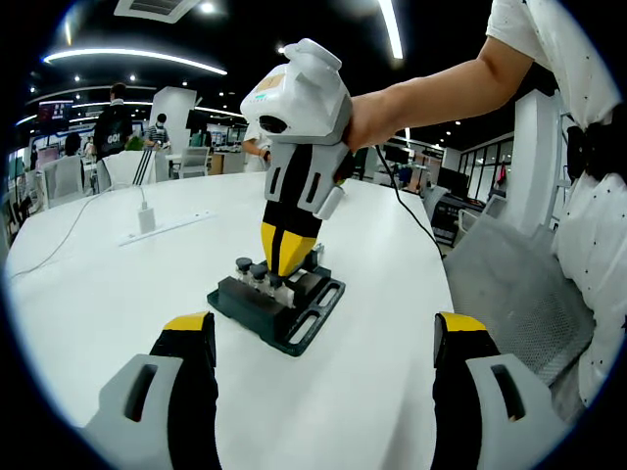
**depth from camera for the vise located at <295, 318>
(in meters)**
Approximately 0.217 meters

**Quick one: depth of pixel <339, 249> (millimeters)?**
Approximately 441 millimeters

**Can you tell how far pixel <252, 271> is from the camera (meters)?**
Approximately 0.204 meters

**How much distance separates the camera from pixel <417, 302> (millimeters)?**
Approximately 293 millimeters

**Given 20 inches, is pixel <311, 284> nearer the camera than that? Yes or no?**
Yes

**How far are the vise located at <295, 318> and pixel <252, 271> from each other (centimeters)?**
Approximately 7.2 centimeters

